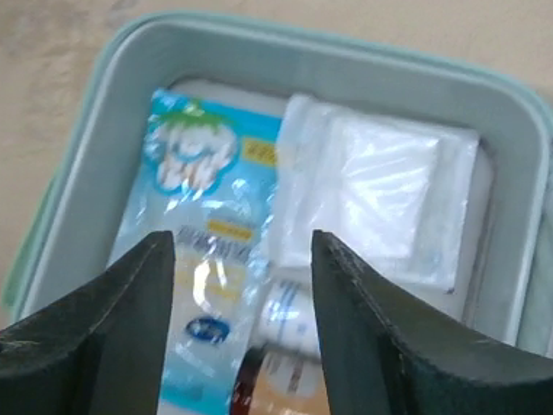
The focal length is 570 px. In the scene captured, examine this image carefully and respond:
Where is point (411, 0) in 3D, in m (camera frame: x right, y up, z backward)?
(0.085, 0.130, -0.357)

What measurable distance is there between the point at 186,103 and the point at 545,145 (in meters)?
0.195

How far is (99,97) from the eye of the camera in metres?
0.285

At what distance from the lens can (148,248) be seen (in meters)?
0.125

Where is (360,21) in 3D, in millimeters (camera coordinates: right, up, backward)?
(53, 118, -359)

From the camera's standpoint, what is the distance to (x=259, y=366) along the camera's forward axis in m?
0.290

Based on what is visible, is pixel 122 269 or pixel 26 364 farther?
pixel 122 269

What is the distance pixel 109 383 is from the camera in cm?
8.0

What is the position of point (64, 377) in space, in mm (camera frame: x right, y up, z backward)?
(-23, -18, -61)

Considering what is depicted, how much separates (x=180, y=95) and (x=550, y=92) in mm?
218

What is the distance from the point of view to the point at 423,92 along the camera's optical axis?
289 millimetres

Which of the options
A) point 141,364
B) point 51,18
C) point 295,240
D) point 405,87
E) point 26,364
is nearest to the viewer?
point 26,364

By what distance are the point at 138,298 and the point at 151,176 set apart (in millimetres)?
242

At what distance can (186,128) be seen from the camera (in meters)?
0.337

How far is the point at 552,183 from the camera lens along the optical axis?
0.815 feet

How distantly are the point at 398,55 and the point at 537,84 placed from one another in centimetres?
12.1

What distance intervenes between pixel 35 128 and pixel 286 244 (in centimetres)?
19.1

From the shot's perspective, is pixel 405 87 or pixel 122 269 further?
pixel 405 87

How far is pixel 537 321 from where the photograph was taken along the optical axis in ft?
0.781

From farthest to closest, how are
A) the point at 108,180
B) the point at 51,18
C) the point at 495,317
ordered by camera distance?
the point at 51,18 > the point at 108,180 > the point at 495,317

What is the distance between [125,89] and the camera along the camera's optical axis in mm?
303

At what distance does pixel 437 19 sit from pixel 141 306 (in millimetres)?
309

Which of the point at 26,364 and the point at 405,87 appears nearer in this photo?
the point at 26,364
